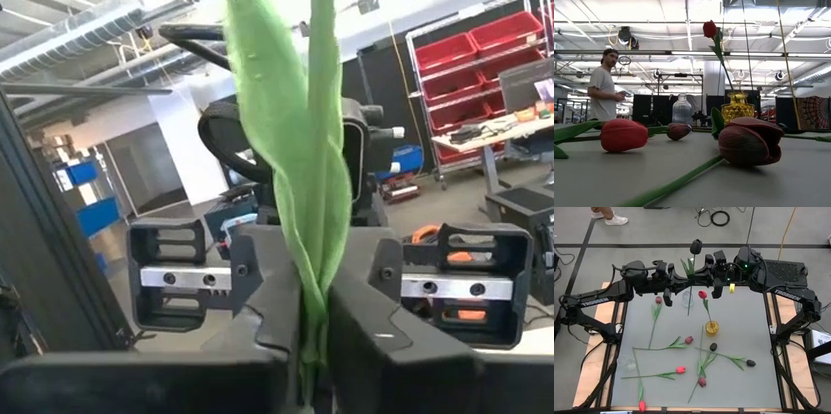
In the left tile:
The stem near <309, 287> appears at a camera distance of 8.7 cm.
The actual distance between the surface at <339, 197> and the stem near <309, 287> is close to 2.2 cm.
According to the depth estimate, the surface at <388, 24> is 419.9 cm from the camera.
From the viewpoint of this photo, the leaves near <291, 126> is 8.4 cm away.
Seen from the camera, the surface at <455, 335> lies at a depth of 17.0 cm.
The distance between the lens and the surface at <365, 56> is 417.1 cm.
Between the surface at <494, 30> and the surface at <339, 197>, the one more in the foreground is the surface at <339, 197>.
